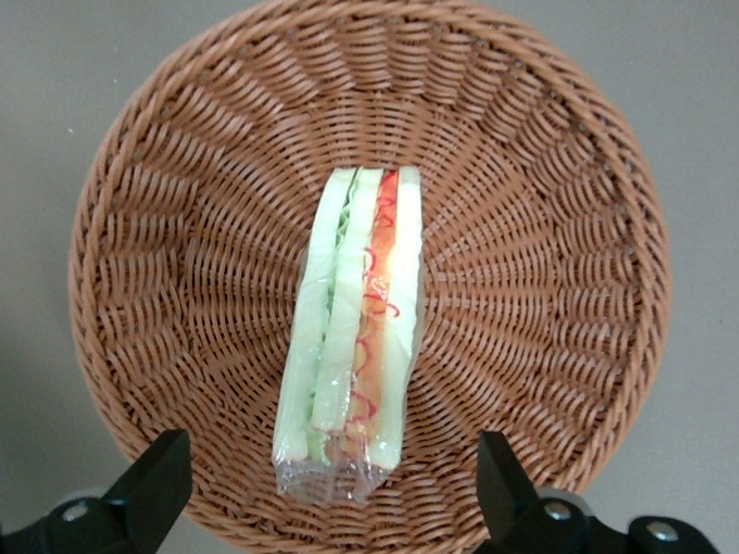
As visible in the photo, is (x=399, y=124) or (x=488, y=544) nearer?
(x=488, y=544)

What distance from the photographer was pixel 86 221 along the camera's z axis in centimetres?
23.5

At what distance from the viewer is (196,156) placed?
0.26m

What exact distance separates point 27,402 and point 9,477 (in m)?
0.05

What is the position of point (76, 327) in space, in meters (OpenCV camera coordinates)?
(-0.145, 0.025, 0.241)

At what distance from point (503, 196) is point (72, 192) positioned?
24.8 cm

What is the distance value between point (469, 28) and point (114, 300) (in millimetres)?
217

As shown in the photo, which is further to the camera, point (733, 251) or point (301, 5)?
point (733, 251)

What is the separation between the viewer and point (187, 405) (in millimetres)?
272

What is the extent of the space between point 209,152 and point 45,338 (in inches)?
6.12

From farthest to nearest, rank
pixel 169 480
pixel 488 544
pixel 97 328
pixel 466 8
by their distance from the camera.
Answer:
1. pixel 97 328
2. pixel 466 8
3. pixel 169 480
4. pixel 488 544

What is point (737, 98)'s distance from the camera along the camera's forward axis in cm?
28.0

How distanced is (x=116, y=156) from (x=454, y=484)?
0.801 feet

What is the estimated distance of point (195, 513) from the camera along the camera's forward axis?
25.1cm

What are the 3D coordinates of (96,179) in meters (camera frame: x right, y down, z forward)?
(-0.130, -0.046, 0.232)

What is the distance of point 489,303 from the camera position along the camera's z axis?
10.79 inches

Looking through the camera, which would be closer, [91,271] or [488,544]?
[488,544]

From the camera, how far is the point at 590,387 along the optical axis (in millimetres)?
253

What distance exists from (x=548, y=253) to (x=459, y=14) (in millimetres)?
132

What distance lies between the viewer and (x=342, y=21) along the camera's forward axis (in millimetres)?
228

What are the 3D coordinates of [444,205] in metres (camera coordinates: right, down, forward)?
(0.041, -0.039, 0.269)

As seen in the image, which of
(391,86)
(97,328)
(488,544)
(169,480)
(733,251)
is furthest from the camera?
(733,251)

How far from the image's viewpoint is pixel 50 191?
0.935 ft
